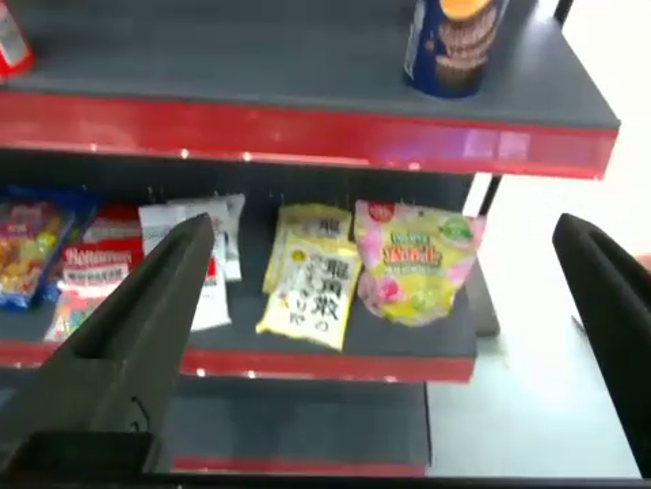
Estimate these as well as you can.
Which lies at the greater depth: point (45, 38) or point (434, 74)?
point (45, 38)
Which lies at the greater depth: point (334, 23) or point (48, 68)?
point (334, 23)
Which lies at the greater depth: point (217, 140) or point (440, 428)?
point (440, 428)
